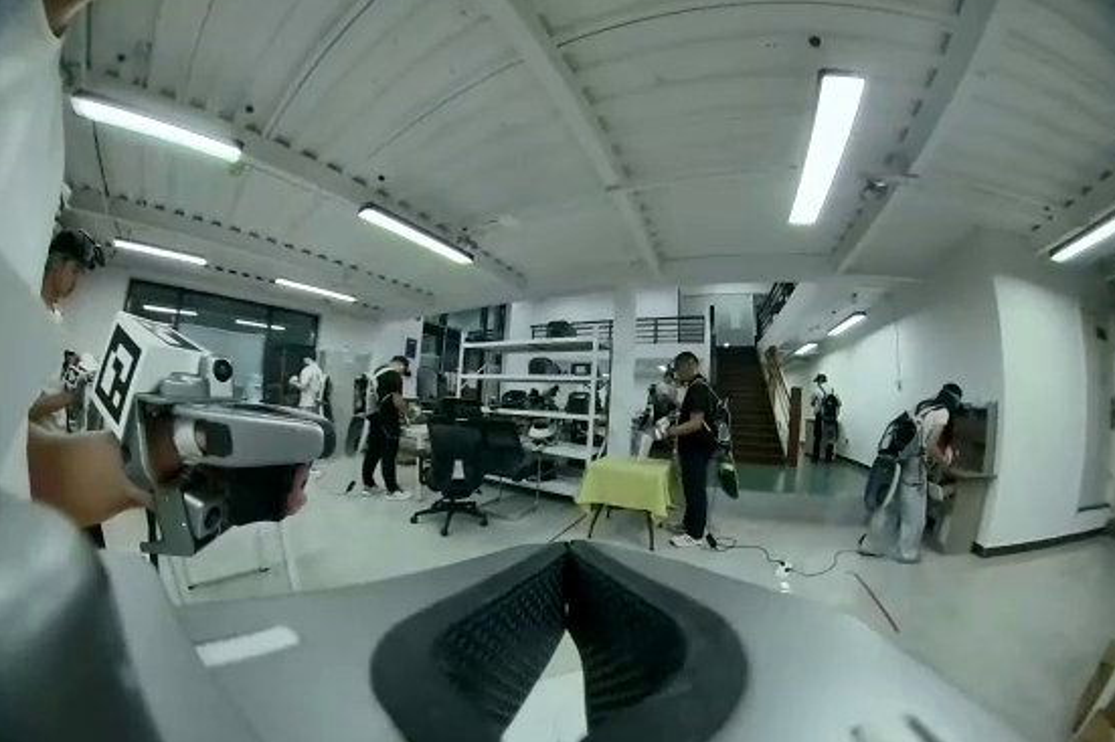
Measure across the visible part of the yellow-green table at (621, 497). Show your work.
Physical span ≈ 74.7 cm
Edge pixels: (580, 490), (670, 507)
Apparent span = √((670 - 580)² + (507 - 490)²) = 92 px
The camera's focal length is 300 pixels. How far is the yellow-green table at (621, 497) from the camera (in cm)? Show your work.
Depth = focal length × physical span / apparent span = 300 × 74.7 / 92 = 243.6 cm
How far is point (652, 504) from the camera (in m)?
2.29
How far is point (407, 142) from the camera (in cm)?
167.9
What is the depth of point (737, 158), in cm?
172.3
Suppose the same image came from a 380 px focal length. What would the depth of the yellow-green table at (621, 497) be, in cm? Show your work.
Depth = focal length × physical span / apparent span = 380 × 74.7 / 92 = 308.5 cm
